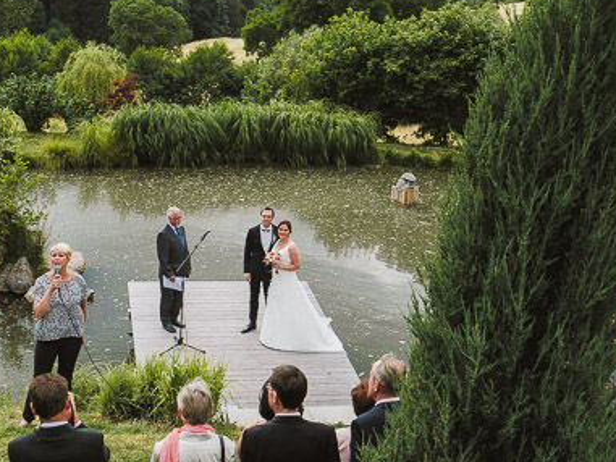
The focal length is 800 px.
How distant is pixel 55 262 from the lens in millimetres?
7143

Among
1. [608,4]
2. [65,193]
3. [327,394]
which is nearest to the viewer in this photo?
[608,4]

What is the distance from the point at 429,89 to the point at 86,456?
19.9 m

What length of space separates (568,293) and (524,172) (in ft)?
1.77

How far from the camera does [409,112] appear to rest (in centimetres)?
2313

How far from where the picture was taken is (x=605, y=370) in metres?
3.50

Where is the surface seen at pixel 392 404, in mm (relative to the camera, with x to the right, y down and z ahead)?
(443, 925, 4340)

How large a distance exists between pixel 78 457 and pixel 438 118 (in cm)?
2042

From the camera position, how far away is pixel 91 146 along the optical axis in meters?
19.8

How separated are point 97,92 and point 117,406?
20.0 meters

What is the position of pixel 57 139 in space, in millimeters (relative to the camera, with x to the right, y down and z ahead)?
(-6650, -2427, 20809)

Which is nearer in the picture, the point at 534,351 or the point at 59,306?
the point at 534,351

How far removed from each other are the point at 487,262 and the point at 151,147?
684 inches

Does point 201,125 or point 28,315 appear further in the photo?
point 201,125

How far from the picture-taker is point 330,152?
2117cm

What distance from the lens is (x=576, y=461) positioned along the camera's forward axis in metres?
3.44

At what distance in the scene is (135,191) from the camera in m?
18.2

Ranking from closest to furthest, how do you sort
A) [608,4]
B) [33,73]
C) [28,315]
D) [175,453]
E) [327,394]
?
[608,4], [175,453], [327,394], [28,315], [33,73]

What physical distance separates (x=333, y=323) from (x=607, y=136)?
8719 millimetres

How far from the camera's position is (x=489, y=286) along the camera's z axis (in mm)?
3393

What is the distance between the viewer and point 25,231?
13.1 meters

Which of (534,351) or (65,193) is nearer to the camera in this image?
(534,351)

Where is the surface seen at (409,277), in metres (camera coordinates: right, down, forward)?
(1.70, 0.76, 13.62)
